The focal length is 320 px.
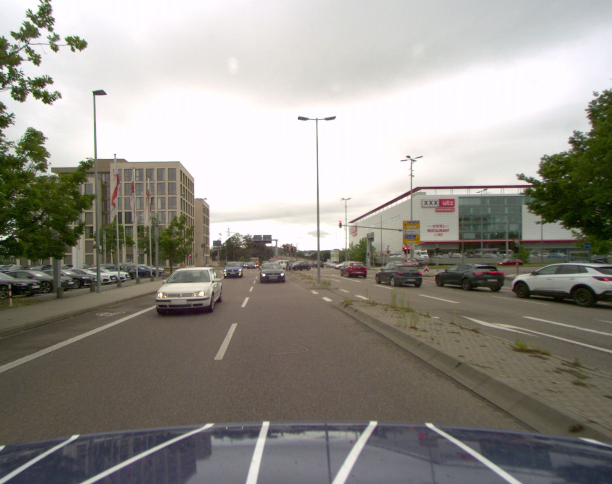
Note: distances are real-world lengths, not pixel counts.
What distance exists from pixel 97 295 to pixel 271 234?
50.7 m

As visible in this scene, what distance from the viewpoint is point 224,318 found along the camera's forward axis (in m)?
9.13

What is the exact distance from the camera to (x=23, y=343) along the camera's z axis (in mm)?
6293

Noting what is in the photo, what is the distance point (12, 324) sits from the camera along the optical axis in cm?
767

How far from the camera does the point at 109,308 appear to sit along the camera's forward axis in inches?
447

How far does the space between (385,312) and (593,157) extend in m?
20.5

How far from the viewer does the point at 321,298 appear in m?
13.7

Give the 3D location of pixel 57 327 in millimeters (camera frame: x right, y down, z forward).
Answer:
(-7103, 2420, 8037)

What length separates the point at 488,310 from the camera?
11.4 m

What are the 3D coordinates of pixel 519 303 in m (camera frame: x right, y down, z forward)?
(8.47, 2.57, 13.97)

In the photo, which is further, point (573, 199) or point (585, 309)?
point (573, 199)

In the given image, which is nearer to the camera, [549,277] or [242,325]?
[242,325]

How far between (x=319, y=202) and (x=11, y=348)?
1620cm

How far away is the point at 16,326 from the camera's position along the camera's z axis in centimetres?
740

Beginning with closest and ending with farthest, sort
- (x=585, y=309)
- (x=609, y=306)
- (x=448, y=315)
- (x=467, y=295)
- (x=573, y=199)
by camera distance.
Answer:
(x=448, y=315) → (x=585, y=309) → (x=609, y=306) → (x=467, y=295) → (x=573, y=199)

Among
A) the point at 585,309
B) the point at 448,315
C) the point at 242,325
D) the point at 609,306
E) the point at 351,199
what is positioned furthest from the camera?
the point at 351,199

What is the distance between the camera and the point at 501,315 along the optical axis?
10.6 metres

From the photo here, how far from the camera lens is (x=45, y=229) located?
1107cm

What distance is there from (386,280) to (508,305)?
27.2ft

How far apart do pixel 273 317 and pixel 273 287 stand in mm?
10093

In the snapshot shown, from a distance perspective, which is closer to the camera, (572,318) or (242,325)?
(242,325)

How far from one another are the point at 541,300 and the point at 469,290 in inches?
131

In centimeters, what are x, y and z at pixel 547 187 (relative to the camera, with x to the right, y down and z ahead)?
(1901, -418, 2867)
